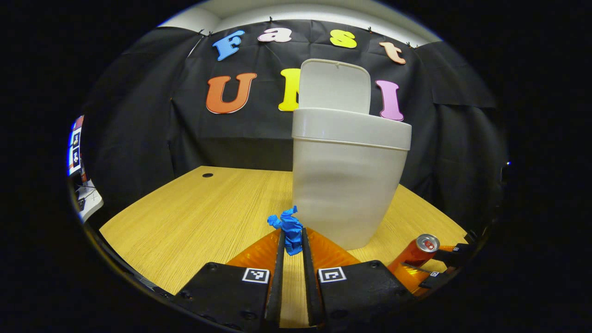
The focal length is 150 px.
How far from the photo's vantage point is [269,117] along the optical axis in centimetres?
68.3

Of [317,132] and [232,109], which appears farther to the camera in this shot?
[232,109]

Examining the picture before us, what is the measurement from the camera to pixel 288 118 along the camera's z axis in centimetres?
68.5

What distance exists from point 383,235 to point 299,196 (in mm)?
254

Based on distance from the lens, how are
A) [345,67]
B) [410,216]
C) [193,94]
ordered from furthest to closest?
1. [193,94]
2. [410,216]
3. [345,67]

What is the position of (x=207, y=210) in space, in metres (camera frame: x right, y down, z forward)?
(-0.240, 0.126, 0.347)

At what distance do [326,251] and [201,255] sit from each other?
0.253 meters

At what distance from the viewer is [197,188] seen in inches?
18.26

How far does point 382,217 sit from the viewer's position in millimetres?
214

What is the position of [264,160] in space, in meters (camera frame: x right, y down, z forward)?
(-0.150, -0.058, 0.738)

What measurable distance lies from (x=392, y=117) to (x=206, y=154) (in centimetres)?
106.9

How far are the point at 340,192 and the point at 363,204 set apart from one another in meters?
0.046

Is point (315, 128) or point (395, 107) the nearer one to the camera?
point (315, 128)

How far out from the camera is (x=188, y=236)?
0.768ft

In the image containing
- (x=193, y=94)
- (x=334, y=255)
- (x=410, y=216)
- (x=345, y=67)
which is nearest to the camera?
(x=334, y=255)

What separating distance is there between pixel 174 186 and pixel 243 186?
0.309 m

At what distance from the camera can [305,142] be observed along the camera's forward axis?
176 millimetres

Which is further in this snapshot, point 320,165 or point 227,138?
point 227,138

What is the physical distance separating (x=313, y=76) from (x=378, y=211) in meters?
0.349

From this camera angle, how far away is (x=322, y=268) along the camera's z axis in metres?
0.066

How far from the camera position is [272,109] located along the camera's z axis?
2.208 feet

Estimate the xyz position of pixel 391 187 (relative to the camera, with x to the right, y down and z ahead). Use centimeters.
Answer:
(14.7, 2.9, 18.7)

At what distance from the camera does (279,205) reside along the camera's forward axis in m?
0.431
